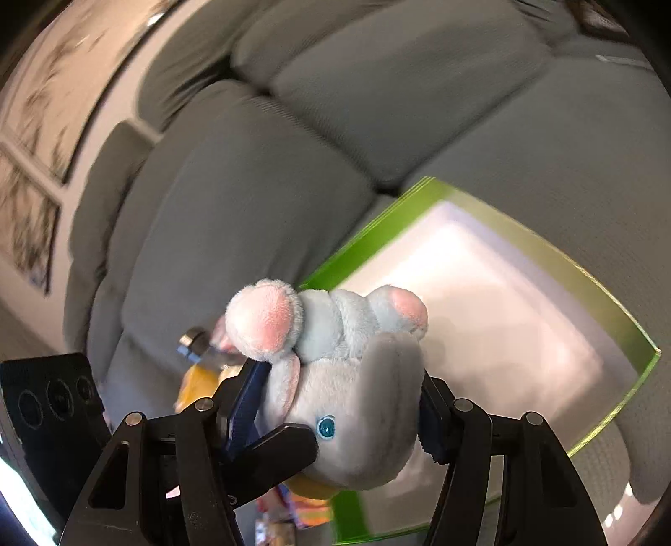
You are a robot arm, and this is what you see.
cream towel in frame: no
